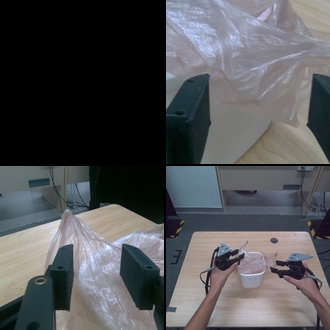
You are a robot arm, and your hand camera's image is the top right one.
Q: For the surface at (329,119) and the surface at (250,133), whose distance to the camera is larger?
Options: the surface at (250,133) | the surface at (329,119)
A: the surface at (250,133)
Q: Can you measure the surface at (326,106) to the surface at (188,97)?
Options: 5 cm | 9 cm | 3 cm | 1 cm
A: 5 cm
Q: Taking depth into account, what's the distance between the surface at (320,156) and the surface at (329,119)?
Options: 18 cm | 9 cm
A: 18 cm
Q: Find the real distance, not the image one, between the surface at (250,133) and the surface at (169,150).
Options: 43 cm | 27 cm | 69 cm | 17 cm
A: 17 cm
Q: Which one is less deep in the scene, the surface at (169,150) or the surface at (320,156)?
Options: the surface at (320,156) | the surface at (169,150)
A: the surface at (169,150)
